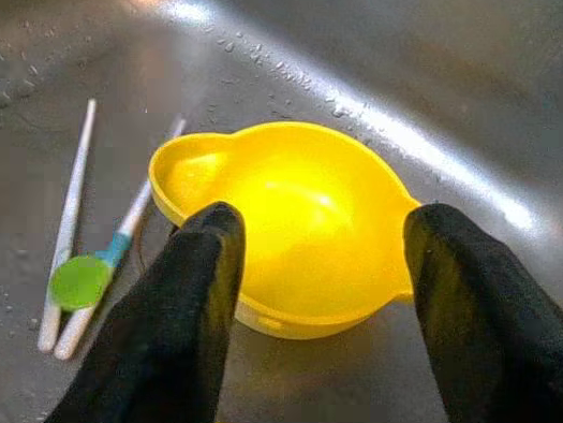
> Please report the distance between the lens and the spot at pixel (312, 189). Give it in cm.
23.2 centimeters.
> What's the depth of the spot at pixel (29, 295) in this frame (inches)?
7.5 inches.
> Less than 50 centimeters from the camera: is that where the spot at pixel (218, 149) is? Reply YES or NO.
YES.
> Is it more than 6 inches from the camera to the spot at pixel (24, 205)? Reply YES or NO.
YES.
